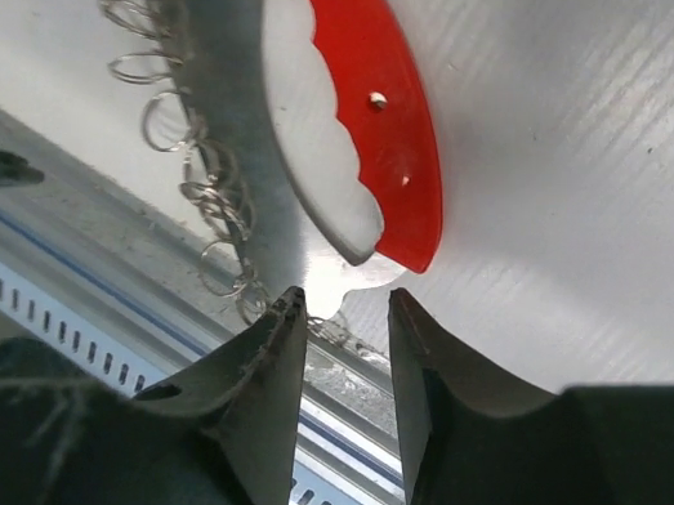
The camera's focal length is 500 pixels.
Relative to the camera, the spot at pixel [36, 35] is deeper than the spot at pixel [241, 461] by 139 millimeters.
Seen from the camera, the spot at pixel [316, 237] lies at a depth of 196 millimeters.
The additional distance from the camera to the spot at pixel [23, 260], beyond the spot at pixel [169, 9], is 90 millimeters.
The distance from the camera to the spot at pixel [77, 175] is 230 millimeters.
